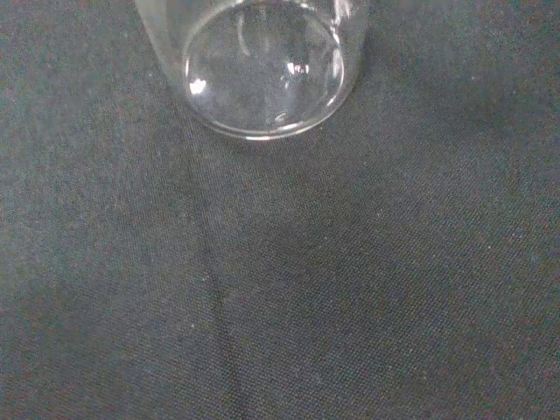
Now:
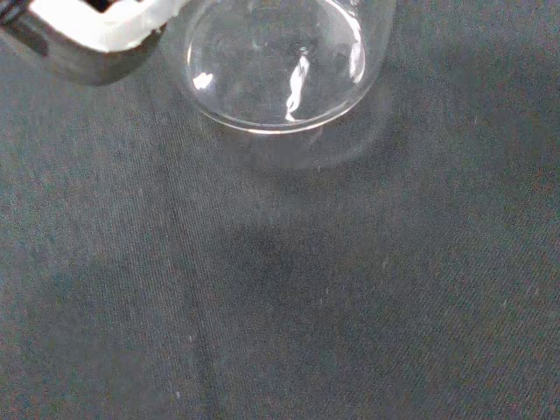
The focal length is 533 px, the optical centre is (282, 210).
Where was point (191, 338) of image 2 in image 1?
[207, 278]
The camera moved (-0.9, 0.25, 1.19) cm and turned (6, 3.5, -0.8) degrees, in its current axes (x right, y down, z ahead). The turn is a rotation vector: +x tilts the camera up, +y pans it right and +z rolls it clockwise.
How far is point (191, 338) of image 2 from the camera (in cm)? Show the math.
In image 1: (207, 278)
Lens distortion: small
Without the rotation = (207, 278) rotated by (-6, -3.5, 0.8) degrees = (170, 335)
Parallax in x = 170 - 191 = -21 px
Pixels from centre = 170 - 282 = -112 px
Depth = (focal length * move right - pixels from centre * move ahead) / parallax = (533 * (-0.9) - (-112) * 1.19) / (-21) = (-479.7 - (-133.28)) / (-21) = -346.42 / (-21) = 16.5 cm
